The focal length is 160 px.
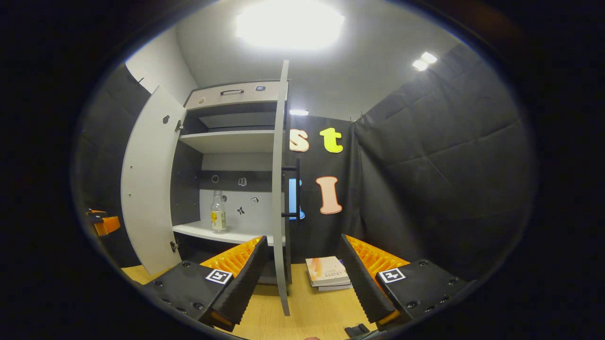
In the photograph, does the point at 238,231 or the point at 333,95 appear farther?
the point at 333,95

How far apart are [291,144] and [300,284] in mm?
1052

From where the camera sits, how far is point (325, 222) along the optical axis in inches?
40.23

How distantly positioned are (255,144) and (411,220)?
0.995 m

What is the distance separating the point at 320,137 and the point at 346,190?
539 millimetres

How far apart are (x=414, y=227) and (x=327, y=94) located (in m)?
1.968

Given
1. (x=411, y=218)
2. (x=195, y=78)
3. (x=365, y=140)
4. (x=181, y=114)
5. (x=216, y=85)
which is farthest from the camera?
(x=195, y=78)

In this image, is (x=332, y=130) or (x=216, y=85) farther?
(x=332, y=130)

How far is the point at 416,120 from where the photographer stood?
0.677m

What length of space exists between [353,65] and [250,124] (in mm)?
1550

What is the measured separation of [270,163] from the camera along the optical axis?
0.822 metres

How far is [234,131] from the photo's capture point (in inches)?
21.95

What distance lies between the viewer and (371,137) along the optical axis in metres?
1.112

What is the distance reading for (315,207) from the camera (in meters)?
1.032

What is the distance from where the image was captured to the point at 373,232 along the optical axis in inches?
36.78

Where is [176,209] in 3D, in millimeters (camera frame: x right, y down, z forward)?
(-594, 196, 501)

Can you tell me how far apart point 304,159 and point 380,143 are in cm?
60.5

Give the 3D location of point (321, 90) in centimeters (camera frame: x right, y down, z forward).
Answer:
(25.7, -128.5, 175.8)

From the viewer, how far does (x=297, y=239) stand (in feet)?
3.098

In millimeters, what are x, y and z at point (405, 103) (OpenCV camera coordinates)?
(697, -537, 742)

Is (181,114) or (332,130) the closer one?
(181,114)

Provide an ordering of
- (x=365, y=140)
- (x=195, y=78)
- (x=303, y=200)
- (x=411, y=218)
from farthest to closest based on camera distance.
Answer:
(x=195, y=78), (x=365, y=140), (x=303, y=200), (x=411, y=218)

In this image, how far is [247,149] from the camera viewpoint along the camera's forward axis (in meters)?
0.767
